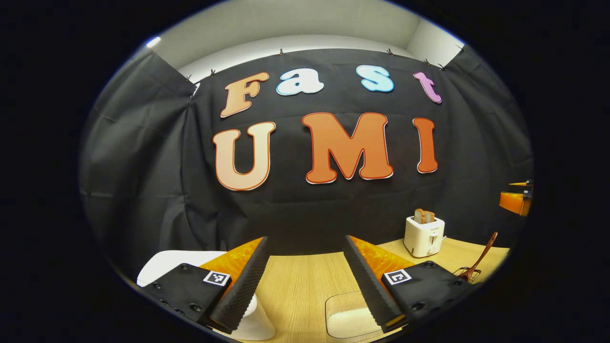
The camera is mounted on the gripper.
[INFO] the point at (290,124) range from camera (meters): 0.616
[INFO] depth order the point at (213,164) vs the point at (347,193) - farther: point at (213,164)
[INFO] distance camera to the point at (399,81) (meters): 0.530
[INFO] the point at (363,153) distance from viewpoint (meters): 0.566
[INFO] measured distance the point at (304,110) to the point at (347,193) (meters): 0.441
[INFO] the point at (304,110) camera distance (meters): 0.616
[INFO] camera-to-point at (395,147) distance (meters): 0.536
